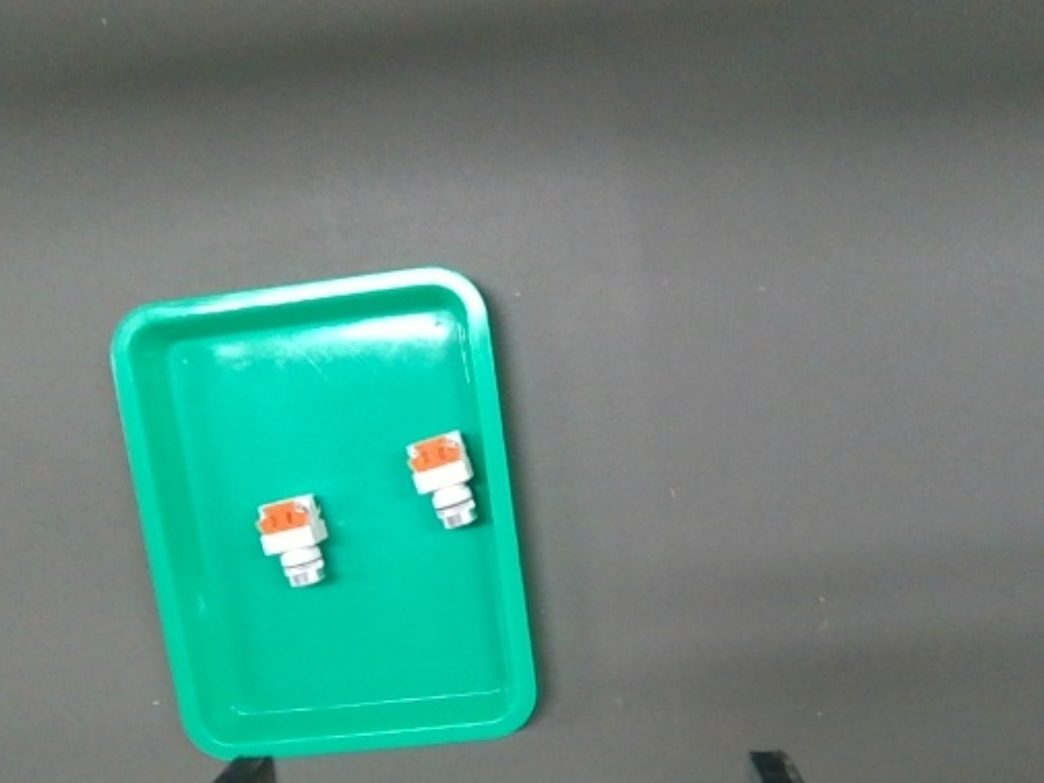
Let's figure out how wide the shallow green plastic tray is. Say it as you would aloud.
Twenty-six centimetres

